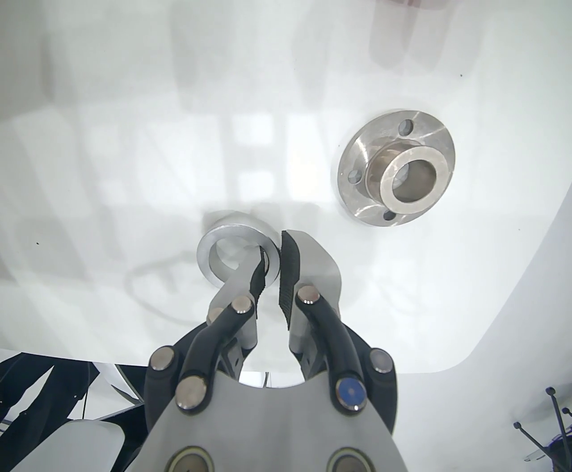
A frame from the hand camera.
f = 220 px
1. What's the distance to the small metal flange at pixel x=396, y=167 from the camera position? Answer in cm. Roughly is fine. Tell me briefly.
The distance between the lens and the small metal flange at pixel x=396, y=167 is 9 cm.
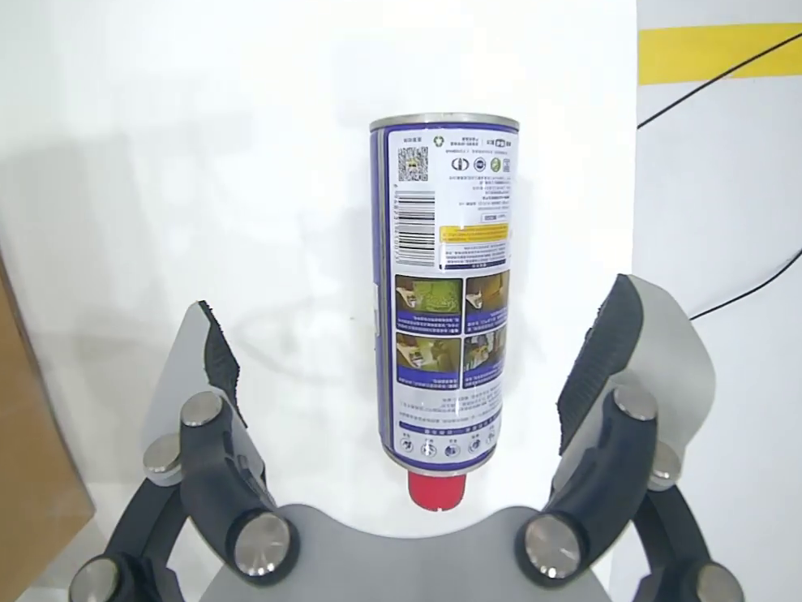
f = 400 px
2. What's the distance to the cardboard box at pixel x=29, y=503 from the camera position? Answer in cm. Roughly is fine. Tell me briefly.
The distance between the lens and the cardboard box at pixel x=29, y=503 is 24 cm.
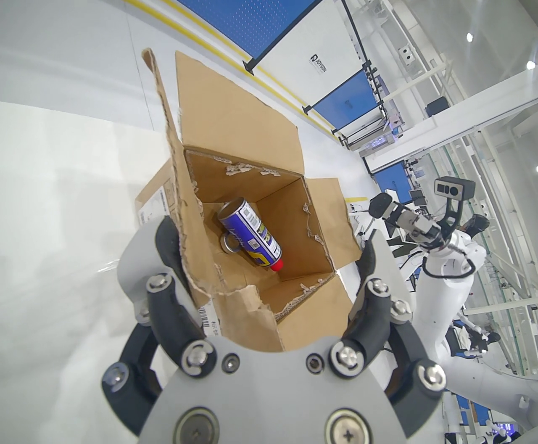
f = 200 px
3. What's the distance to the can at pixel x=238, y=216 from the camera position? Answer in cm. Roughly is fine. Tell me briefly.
The distance between the lens and the can at pixel x=238, y=216 is 38 cm.
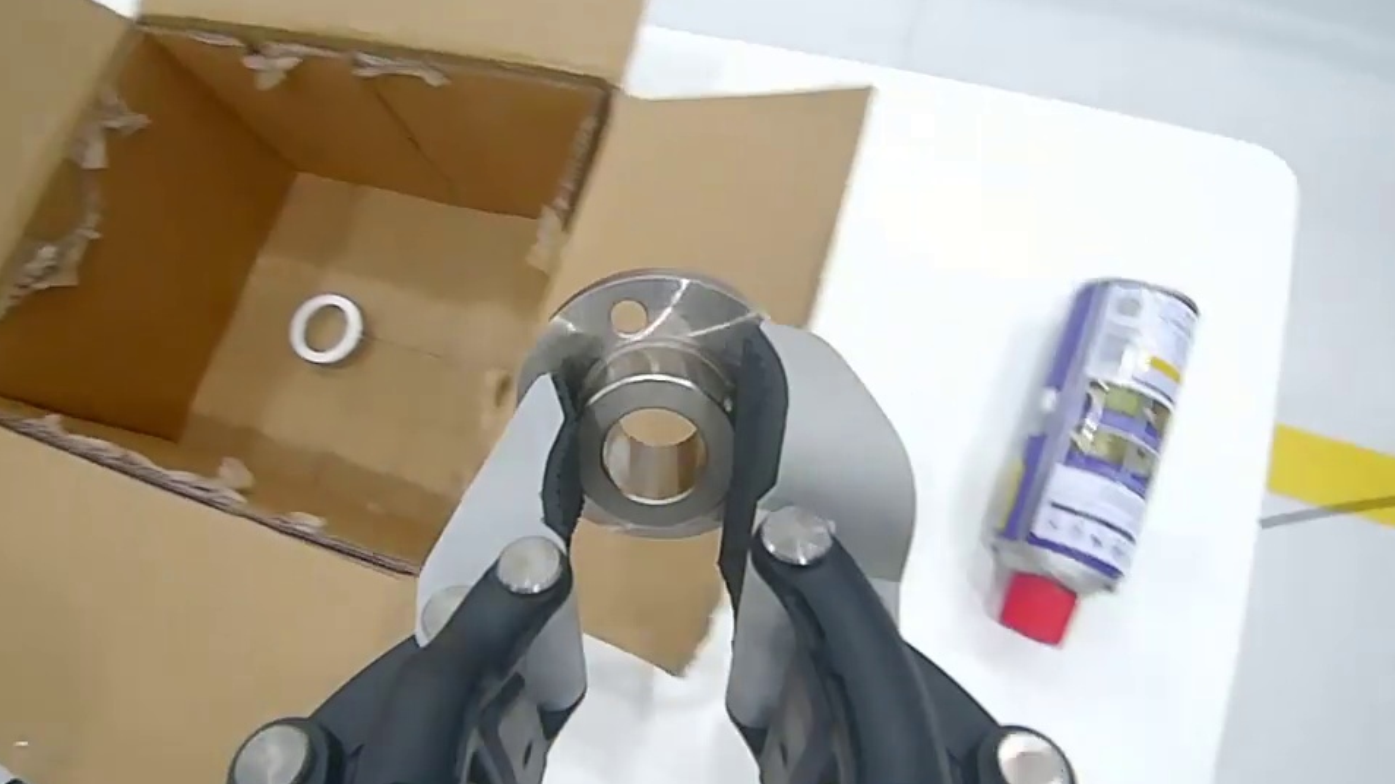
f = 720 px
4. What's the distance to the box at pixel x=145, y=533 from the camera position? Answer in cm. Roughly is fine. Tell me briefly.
The distance between the lens and the box at pixel x=145, y=533 is 29 cm.
